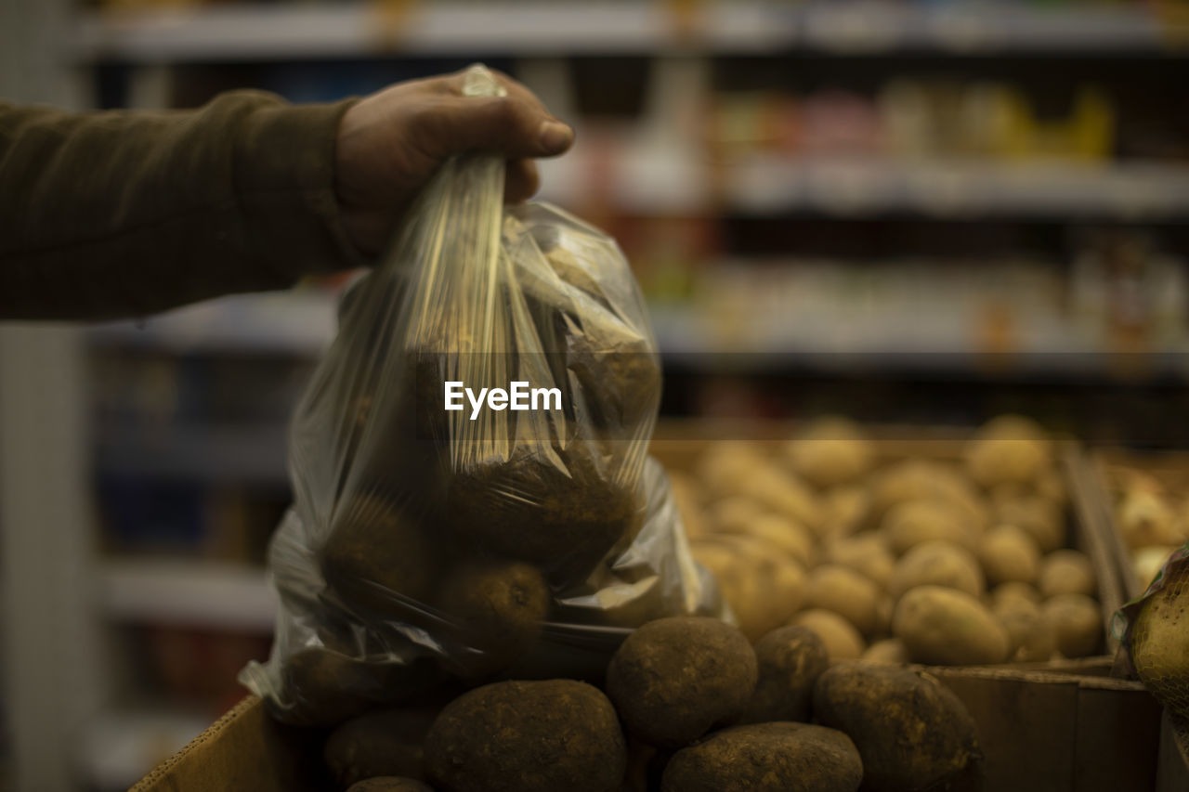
Would the potato at x=543, y=508 make it through a 10 centimetres-wide passage? Return JSON.
Answer:
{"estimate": true}
Give me the longest visible dimension of the potato at x=543, y=508. [centimeters] Return JSON.
Answer:
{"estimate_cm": 10.4}
need width of the clear plastic bag at x=475, y=475
[centimeters] Return JSON.
Answer:
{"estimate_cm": 24.0}
